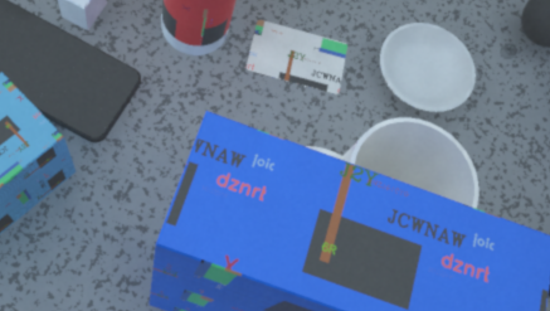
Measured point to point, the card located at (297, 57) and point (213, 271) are 331 millimeters apart.
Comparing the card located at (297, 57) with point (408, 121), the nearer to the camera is point (408, 121).
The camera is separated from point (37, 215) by 411 millimeters.
